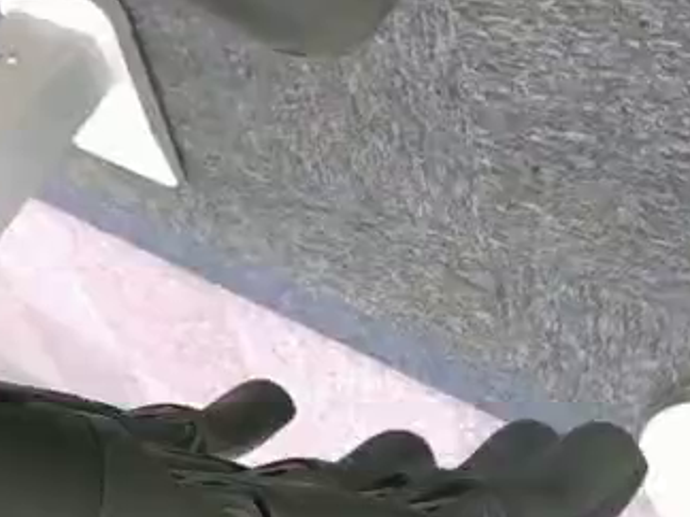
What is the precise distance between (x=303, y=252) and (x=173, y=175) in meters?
0.23

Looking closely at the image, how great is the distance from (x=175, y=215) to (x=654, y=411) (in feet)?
2.60

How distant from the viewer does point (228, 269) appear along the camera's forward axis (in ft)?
4.88

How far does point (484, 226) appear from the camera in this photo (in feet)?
3.40

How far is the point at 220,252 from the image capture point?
1.47 metres

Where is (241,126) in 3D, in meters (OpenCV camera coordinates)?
(-0.132, -0.173, 1.197)

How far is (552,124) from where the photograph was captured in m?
0.87

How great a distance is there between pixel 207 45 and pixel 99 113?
322mm

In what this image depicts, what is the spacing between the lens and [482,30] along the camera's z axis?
84.6cm

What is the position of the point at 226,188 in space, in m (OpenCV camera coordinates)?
(-0.167, -0.102, 1.322)

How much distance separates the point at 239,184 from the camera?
4.247 ft

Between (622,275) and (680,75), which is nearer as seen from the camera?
(680,75)

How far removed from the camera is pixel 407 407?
1440mm

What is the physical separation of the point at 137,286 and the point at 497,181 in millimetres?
979

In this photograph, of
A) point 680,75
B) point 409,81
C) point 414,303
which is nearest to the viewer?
point 680,75

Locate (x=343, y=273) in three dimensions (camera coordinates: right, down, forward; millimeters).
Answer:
(0, 19, 1290)

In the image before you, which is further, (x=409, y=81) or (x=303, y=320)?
(x=303, y=320)

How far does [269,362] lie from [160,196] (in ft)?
1.20

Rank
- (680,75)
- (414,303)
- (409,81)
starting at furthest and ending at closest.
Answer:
(414,303) > (409,81) > (680,75)

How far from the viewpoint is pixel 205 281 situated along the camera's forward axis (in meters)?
1.57

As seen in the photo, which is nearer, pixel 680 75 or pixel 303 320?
pixel 680 75

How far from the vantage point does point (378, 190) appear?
1109mm

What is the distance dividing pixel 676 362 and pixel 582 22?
16.48 inches
